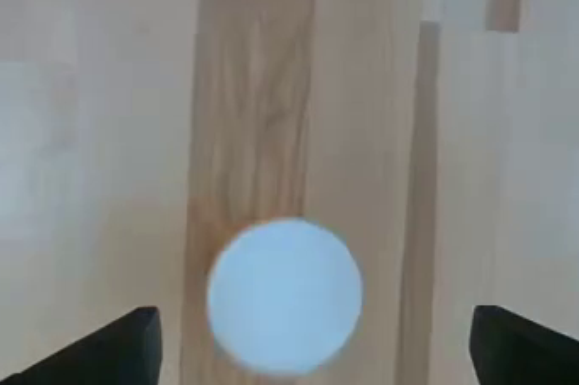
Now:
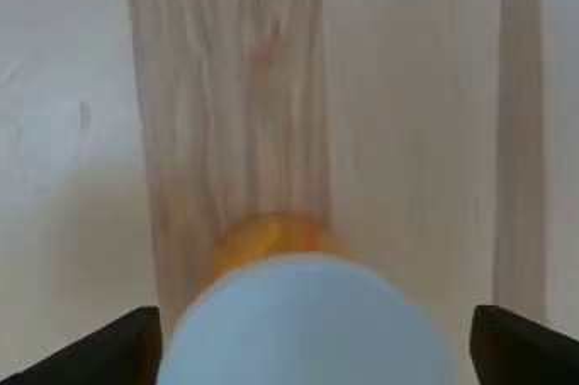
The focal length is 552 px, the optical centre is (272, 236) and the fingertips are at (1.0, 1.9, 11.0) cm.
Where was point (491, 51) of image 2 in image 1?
[407, 136]
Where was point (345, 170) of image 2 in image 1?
[314, 194]
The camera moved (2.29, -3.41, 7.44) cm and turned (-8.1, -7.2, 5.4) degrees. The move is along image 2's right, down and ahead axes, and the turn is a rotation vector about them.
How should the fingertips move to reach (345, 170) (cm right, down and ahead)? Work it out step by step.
In image 1: (314, 194)
Lens distortion: small
Without the rotation = (314, 194) rotated by (8.1, 7.2, -5.4) degrees = (378, 105)
Parallax in y = 105 - 170 = -65 px
Pixels from centre = 105 - 236 = -131 px
Depth = (focal length * move down - pixels from centre * move ahead) / parallax = (552 * (-3.41) - (-131) * 7.44) / (-65) = (-1882.32 - (-974.64)) / (-65) = -907.68 / (-65) = 14.0 cm
Right of the camera = (x - centre x) * depth / focal length = (345 - 272) * 14.0 / 552 = 1.9 cm
Down from the camera = (y - centre y) * depth / focal length = (170 - 236) * 14.0 / 552 = -1.7 cm
Offset = (right, down, depth) - fingertips = (1.9, -1.7, 14.0) - (1.0, 1.9, 11.0) = (0.9, -3.6, 3.0) cm
Between the fingers? no
